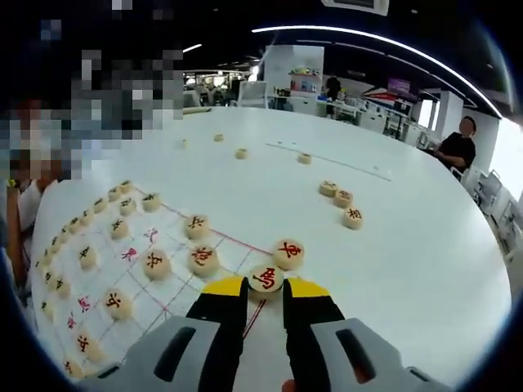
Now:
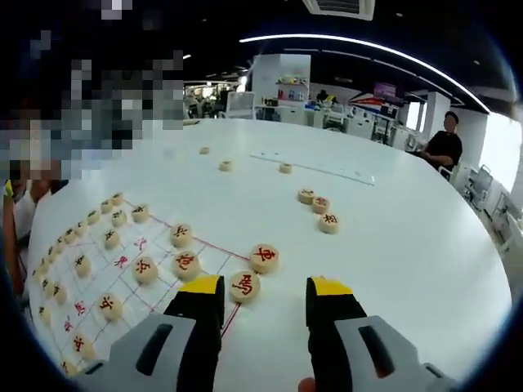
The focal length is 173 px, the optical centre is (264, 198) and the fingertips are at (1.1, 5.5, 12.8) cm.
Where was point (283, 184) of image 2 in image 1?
[302, 175]
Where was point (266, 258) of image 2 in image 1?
[292, 254]
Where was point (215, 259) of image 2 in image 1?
[235, 253]
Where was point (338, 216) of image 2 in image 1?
[361, 211]
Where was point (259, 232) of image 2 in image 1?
[280, 225]
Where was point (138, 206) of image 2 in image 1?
[149, 193]
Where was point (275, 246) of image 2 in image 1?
[300, 241]
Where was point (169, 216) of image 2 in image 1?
[183, 206]
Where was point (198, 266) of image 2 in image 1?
[217, 261]
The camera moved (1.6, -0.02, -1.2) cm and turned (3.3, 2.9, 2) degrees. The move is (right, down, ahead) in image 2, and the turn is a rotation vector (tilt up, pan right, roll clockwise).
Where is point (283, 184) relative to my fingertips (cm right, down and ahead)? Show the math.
Same point in image 1: (302, 175)
Lens distortion: small
With the camera's turn undone = (302, 175) rotated by (-3.3, -2.9, -2) degrees = (292, 184)
Parallax in x = 292 − 283 = 9 px, too small to triangulate
Depth by eye ≈ 29.6 cm
Right of the camera = (x − centre x) × depth / focal length = (283 − 264) × 29.6 / 173 = 3.3 cm
Down from the camera = (y − centre y) × depth / focal length = (184 − 198) × 29.6 / 173 = -2.4 cm
From the fingertips = (right, down, depth) − fingertips = (3.3, -2.4, 29.6) − (1.1, 5.5, 12.8) = (2.2, -7.9, 16.8) cm
Would closing now pinch that exact spot? no
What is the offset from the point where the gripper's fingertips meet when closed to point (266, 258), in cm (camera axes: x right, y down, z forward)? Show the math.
Same point in image 1: (292, 254)
Lens distortion: small
With the camera's turn undone = (292, 254) rotated by (-3.3, -2.9, -2) degrees = (286, 264)
Parallax in x = 286 − 266 = 20 px
Pixels from centre = 286 − 264 = 22 px
Depth = (focal length × move right − pixels from centre × move ahead) / parallax = (173 × 1.6 − 22 × (-1.2)) / 20 = (276.8 − (-26.4)) / 20 = 303.2 / 20 = 15.2 cm
Right of the camera ≈ 0.2 cm
Down from the camera ≈ 5.5 cm
From the fingertips = (right, down, depth) − fingertips = (0.2, 5.5, 15.2) − (1.1, 5.5, 12.8) = (-0.9, 0.0, 2.4) cm
Would closing now pinch that exact spot? no
